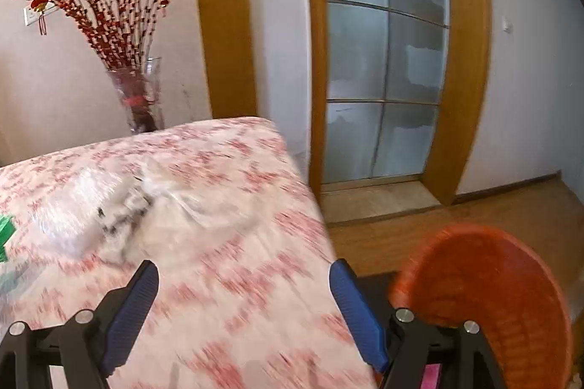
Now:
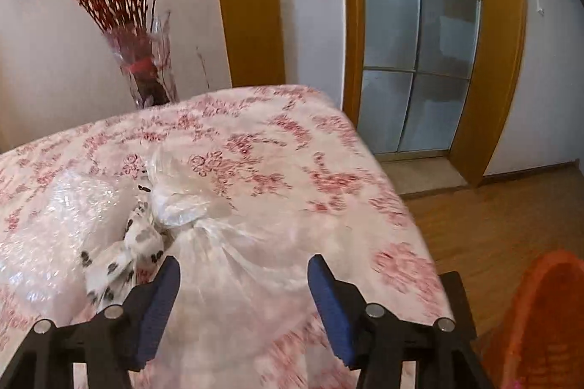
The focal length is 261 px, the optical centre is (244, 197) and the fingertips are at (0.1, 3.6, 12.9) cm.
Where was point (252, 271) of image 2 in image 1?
[195, 216]
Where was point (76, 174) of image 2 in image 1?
[94, 169]
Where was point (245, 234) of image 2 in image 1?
[195, 199]
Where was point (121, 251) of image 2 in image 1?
[123, 208]
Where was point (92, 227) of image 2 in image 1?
[105, 196]
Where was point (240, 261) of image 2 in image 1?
[190, 212]
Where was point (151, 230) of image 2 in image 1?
[141, 198]
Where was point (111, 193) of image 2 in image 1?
[118, 178]
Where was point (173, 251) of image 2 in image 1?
[153, 208]
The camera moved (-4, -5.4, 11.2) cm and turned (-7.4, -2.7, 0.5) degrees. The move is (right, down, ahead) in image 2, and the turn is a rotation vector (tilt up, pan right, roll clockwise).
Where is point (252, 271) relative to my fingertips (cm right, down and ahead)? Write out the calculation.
Same point in image 1: (195, 216)
Lens distortion: small
With the camera's turn undone = (195, 216) rotated by (7.4, 2.7, -0.5) degrees = (208, 183)
Disparity in y = 183 - 271 = -88 px
Pixels from centre = 183 - 197 = -14 px
Depth = (focal length · move down - pixels from centre · move ahead) / disparity = (261 · (-5.4) - (-14) · 11.2) / (-88) = (-1409.4 - (-156.8)) / (-88) = -1252.6 / (-88) = 14.2 cm
Right of the camera ≈ 0.4 cm
Down from the camera ≈ 4.2 cm
Offset = (right, down, depth) - fingertips = (0.4, 4.2, 14.2) - (0.1, 3.6, 12.9) = (0.3, 0.6, 1.3) cm
Would closing now pinch that exact spot? maybe
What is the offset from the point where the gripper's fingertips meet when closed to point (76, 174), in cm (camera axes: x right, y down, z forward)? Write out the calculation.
Same point in image 1: (94, 169)
Lens distortion: too large to triangulate
Estimated depth ≈ 18.3 cm
Right of the camera ≈ -14.0 cm
Down from the camera ≈ -1.9 cm
Offset = (right, down, depth) - fingertips = (-14.0, -1.9, 18.3) - (0.1, 3.6, 12.9) = (-14.1, -5.5, 5.4) cm
Would closing now pinch that exact spot? no
